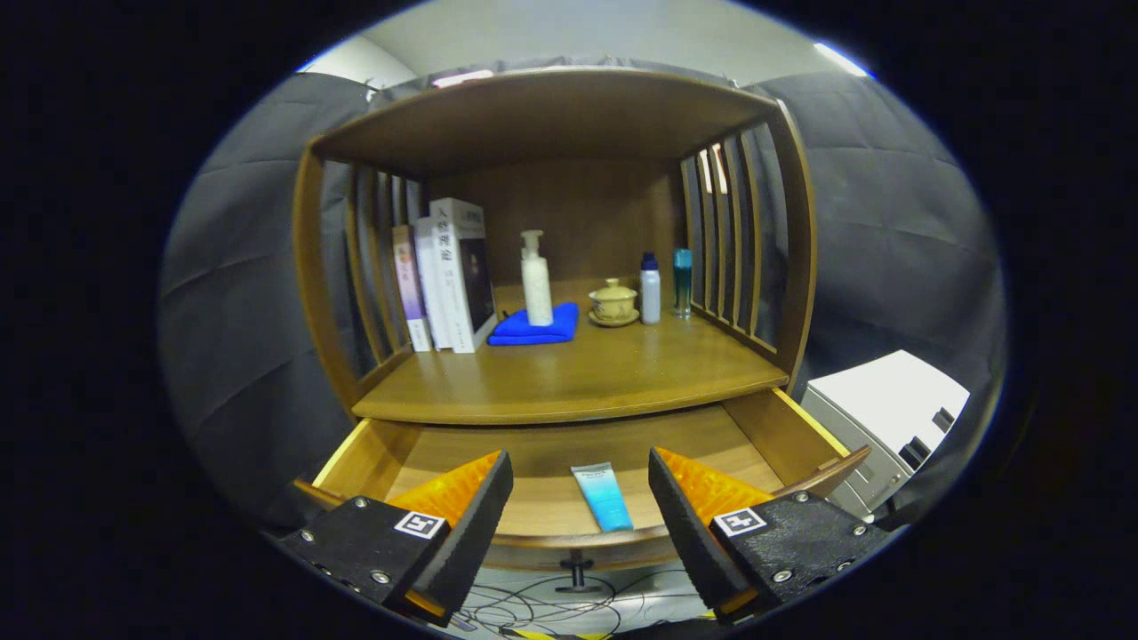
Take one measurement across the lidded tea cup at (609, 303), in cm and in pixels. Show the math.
Actual size: about 7.3 cm
Edges: (591, 303), (635, 303)
Size in pixels = 635 - 591 = 44 px
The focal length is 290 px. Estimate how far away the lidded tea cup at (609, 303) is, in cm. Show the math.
Depth = focal length * actual size / size in pixels = 290 * 7.3 / 44 = 48.1 cm
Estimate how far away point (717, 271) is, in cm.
42.7
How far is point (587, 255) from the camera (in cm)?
57.0
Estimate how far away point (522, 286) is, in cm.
58.3
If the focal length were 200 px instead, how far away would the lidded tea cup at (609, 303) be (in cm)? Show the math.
Depth = focal length * actual size / size in pixels = 200 * 7.3 / 44 = 33.2 cm
